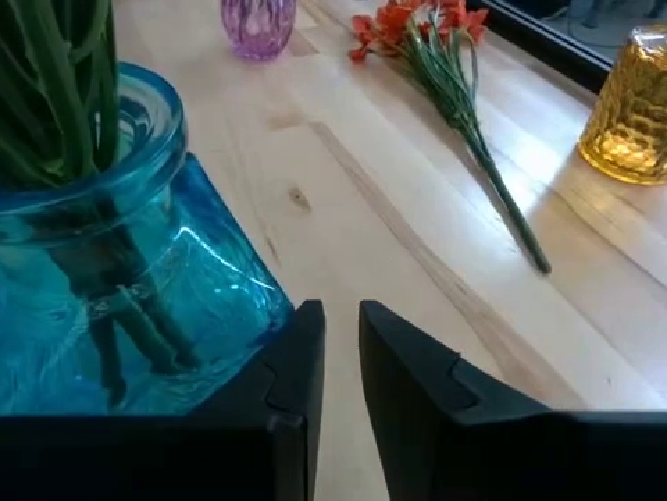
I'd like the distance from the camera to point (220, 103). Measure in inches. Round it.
13 in.
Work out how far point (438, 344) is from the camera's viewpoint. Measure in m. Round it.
0.08 m.
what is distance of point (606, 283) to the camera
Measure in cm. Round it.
24 cm.
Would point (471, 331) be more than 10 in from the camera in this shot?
No.
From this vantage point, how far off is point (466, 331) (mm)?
207 mm.
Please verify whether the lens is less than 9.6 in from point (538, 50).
No.
